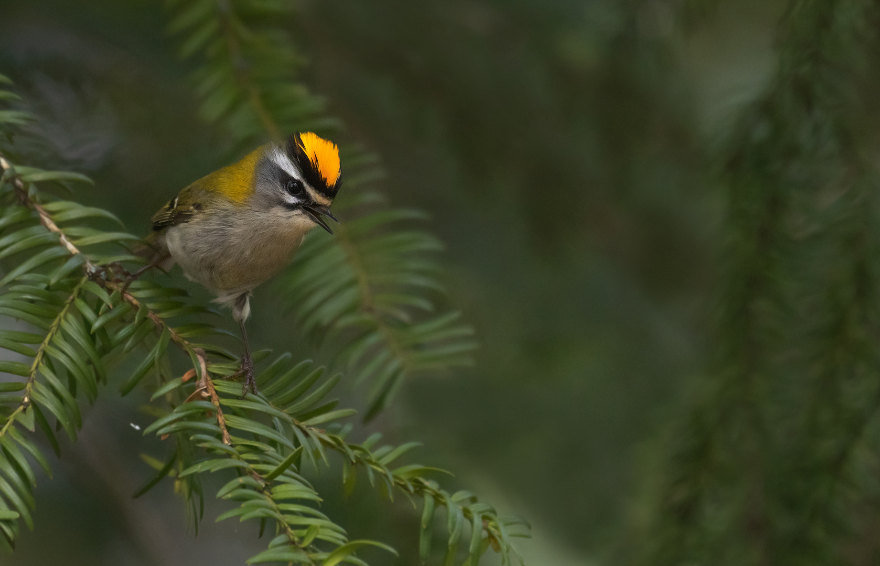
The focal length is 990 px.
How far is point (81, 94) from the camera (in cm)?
25.8
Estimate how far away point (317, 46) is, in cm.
29.3
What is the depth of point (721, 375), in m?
0.224
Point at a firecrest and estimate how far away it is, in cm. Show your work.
Position in the image: (248, 221)
Opposite edges: (192, 280), (325, 141)
Apparent size = √((325 − 192)² + (280 − 141)²) = 192 px
Actual size ≈ 4.8 cm
Distance = focal length × actual size ÷ apparent size = 990 × 4.8 ÷ 192 = 24.8 cm
